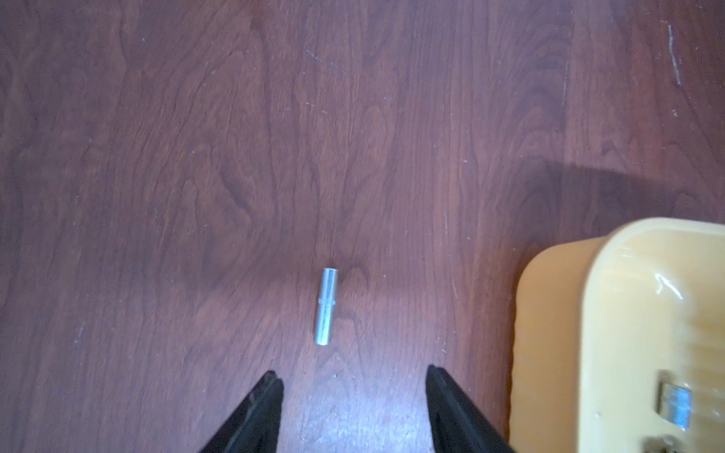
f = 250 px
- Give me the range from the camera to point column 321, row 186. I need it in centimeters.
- ~18.3cm
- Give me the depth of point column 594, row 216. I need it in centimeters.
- ~20.3cm
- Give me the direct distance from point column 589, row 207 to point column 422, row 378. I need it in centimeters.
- ~18.3cm
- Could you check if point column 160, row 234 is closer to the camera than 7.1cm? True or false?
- false
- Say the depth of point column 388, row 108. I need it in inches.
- ~7.6in
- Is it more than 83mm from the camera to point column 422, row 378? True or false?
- true
